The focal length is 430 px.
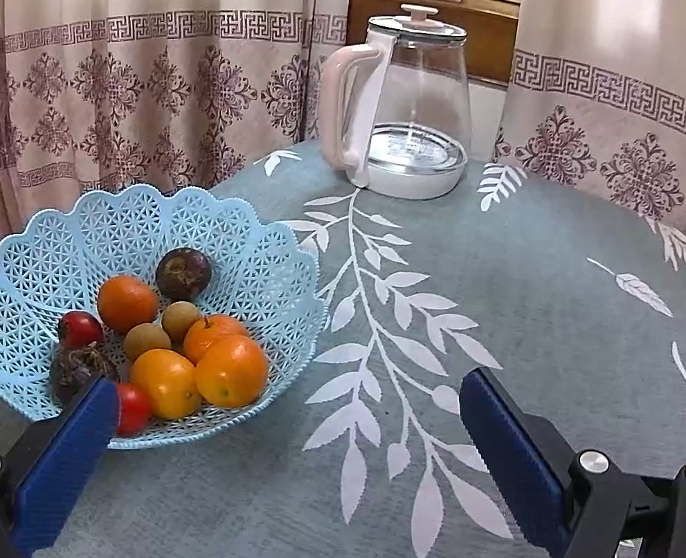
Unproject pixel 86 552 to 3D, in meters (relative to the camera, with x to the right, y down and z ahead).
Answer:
(-0.116, 0.135, 0.145)

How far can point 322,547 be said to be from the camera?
0.577 feet

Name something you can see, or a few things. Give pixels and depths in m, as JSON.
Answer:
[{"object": "grey-blue woven cloth", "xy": [535, 295], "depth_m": 0.344}]

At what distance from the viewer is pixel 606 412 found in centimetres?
25.1

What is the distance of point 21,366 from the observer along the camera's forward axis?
18.7cm

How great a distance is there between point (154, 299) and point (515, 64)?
53.0 cm

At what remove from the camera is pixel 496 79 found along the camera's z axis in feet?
1.885

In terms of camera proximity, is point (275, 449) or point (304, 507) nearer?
point (304, 507)

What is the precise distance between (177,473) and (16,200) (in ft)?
4.535

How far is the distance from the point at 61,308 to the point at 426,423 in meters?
0.251

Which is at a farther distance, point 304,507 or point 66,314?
point 66,314

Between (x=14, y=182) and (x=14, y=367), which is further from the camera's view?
(x=14, y=182)

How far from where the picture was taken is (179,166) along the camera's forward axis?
0.739 meters

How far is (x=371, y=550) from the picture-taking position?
17.8 cm

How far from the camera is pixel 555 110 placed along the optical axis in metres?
0.527

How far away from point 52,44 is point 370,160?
0.967 meters

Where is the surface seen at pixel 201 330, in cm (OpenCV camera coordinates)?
(-8.0, 3.0, 23.5)

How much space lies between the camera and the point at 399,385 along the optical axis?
10.41 inches
